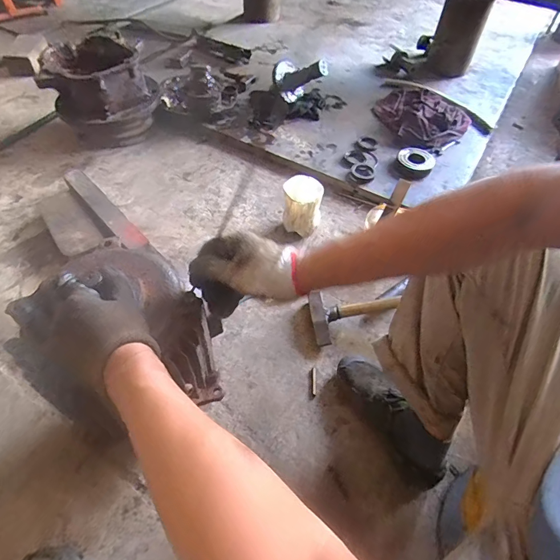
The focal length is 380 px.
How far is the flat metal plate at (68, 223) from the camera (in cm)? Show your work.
Opposite edges: (54, 194), (85, 252)
Real size ≈ 15.9 cm
Apparent size = √((85 − 54)² + (252 − 194)²) = 66 px
Depth = focal length × real size / apparent size = 380 × 15.9 / 66 = 91.5 cm
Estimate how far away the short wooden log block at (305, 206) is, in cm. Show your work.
Opposite edges: (303, 174), (302, 237)
Real size ≈ 15.5 cm
Apparent size = √((303 − 302)² + (237 − 174)²) = 63 px
Depth = focal length × real size / apparent size = 380 × 15.5 / 63 = 93.5 cm
